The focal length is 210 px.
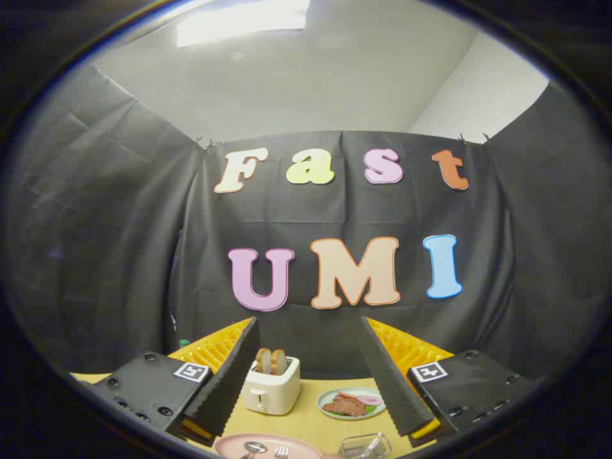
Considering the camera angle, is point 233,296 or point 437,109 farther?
point 437,109

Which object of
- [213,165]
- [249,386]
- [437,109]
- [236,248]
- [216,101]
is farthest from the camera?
[216,101]

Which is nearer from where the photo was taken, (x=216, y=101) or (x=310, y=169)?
(x=310, y=169)

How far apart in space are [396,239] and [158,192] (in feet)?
4.27

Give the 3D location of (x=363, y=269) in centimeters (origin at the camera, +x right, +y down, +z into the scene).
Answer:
(22.9, 18.3, 80.2)

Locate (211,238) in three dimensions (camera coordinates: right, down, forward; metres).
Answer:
(-0.476, 0.046, 0.981)

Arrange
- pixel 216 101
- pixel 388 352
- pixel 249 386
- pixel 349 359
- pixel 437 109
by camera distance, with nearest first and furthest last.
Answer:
pixel 388 352 → pixel 249 386 → pixel 349 359 → pixel 437 109 → pixel 216 101

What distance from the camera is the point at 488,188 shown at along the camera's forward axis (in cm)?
85.9

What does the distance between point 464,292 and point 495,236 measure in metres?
0.40

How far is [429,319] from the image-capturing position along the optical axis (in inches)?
25.78

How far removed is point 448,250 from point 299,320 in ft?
2.39

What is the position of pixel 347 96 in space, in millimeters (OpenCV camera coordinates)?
(468, -1871, 2011)

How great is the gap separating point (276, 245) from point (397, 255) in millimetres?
526

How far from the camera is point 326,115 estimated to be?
229.9cm

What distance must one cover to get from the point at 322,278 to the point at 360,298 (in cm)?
17.9

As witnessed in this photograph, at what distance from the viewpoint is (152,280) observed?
0.83 metres

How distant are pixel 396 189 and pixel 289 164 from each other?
1.962ft

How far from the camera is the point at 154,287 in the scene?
826 millimetres

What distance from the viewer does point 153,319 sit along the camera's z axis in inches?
29.42

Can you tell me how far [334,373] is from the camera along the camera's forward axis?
2.111ft

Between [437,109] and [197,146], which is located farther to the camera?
[437,109]

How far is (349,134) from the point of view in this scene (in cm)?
120.2

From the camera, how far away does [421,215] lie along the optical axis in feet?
2.84
